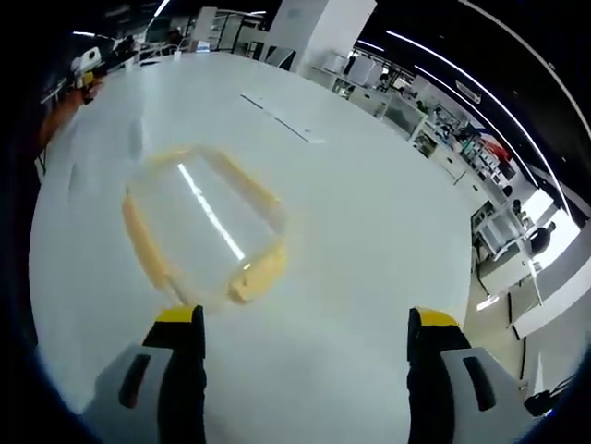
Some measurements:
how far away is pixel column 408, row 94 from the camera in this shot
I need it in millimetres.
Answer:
approx. 4737 millimetres
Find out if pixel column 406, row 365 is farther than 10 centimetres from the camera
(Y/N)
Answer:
Y
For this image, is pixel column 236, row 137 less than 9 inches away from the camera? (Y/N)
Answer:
N
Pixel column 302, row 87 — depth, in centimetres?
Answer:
approx. 71.5 centimetres
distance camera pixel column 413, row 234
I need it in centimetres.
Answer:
approx. 32.8 centimetres
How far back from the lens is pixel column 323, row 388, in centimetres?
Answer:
approx. 13.8 centimetres
